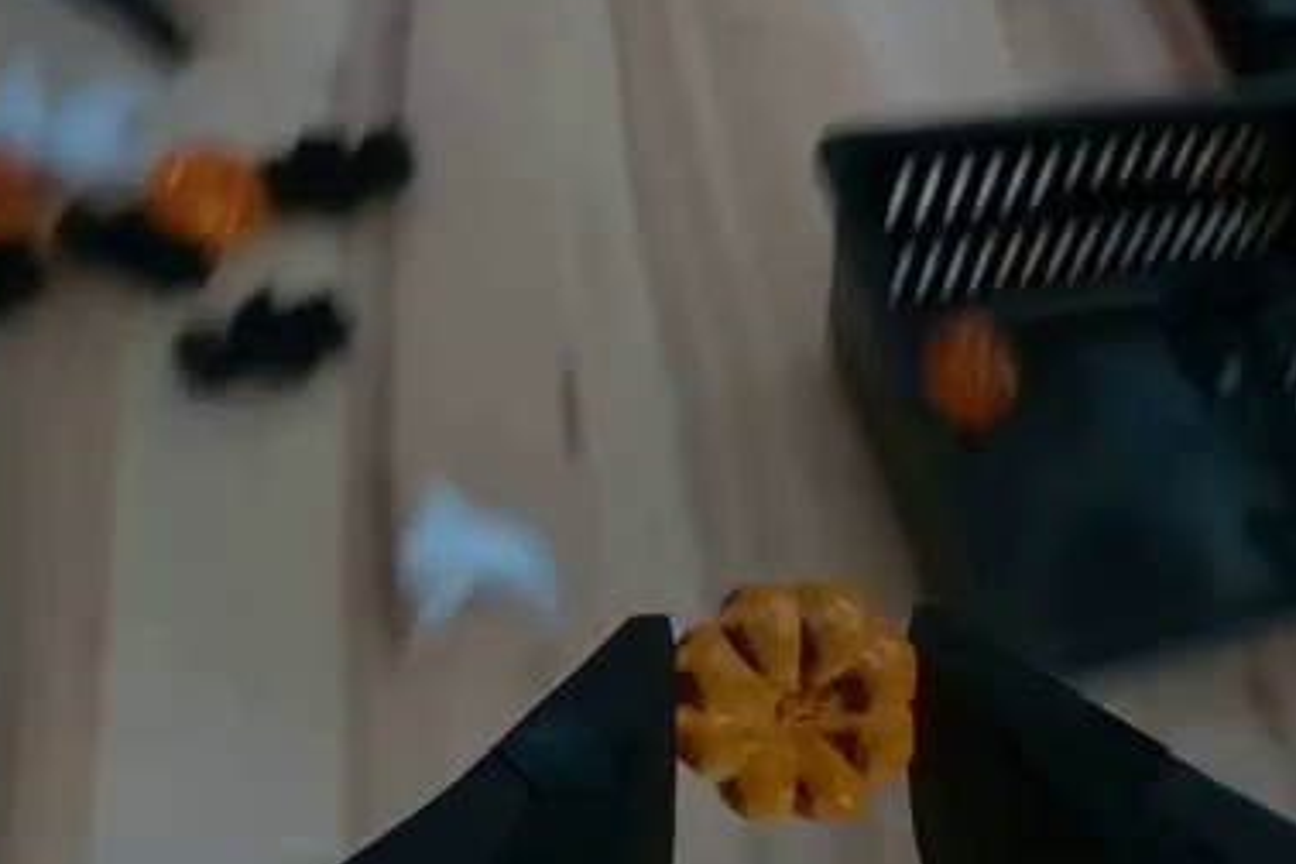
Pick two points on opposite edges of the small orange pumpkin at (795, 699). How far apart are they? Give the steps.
True span ~ 2.1 cm
Opposite edges: (795, 588), (795, 814)
Span in pixels = 814 - 588 = 226 px
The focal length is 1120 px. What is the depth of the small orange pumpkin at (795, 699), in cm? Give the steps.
Distance from the camera = focal length * true span / span in pixels = 1120 * 2.1 / 226 = 10.4 cm
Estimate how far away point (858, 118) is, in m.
0.291
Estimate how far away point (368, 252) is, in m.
0.250
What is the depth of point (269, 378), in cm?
23.2
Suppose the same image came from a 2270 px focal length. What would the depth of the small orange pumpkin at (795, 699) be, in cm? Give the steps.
Distance from the camera = focal length * true span / span in pixels = 2270 * 2.1 / 226 = 21.1 cm
